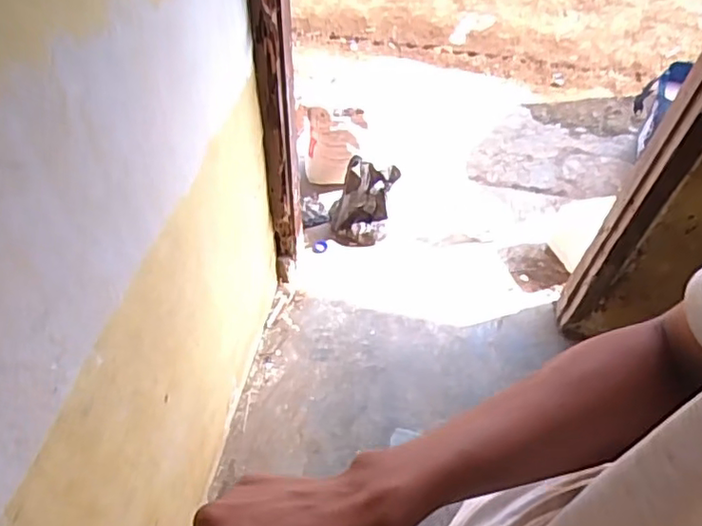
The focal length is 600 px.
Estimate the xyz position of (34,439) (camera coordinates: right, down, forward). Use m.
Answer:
(-0.344, 0.192, 0.640)

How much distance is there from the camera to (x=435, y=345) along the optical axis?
163.5 centimetres

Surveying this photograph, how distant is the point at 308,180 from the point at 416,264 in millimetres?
488

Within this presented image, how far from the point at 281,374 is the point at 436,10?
1921 millimetres

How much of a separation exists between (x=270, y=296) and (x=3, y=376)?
1080 mm

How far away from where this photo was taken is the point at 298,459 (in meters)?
1.45

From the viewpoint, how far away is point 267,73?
116.3cm

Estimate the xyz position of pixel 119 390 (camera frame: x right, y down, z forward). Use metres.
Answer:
(-0.325, 0.179, 0.829)

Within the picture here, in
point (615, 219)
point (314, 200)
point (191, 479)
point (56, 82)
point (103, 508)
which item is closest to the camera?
point (56, 82)

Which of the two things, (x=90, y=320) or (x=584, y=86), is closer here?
(x=90, y=320)

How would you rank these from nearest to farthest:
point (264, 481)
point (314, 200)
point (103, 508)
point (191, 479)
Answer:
point (264, 481)
point (103, 508)
point (191, 479)
point (314, 200)

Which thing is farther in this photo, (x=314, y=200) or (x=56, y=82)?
(x=314, y=200)

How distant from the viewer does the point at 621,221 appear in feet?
4.54

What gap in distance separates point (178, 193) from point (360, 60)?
1.69m

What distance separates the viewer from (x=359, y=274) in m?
1.77

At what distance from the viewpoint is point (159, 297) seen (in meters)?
0.91

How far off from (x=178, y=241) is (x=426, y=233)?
107.2cm

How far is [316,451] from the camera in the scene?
1.46m

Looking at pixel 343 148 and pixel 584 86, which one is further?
pixel 584 86

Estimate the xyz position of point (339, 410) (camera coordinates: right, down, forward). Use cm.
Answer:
(-3.0, 37.6, 152.5)

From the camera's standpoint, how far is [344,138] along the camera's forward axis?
6.013 ft

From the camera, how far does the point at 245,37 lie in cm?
105.4

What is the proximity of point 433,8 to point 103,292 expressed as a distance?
94.77 inches
